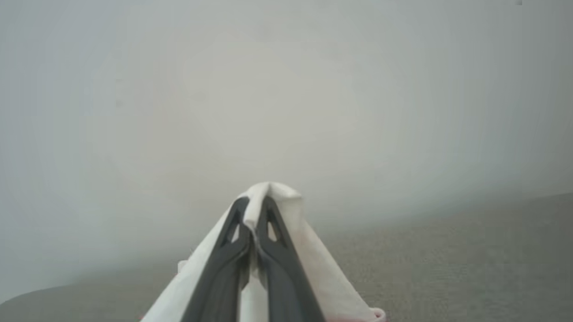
(1) checking depth order, the spot at pixel (233, 25) or the spot at pixel (391, 257) nearer the camera?
Solution: the spot at pixel (391, 257)
(2) How far is the spot at pixel (391, 257) located from the spot at pixel (86, 182) in cm?
Solution: 49.3 cm
(3) Estimate the distance between the camera and the spot at pixel (242, 117). I need it in cm.
Solution: 41.8 cm
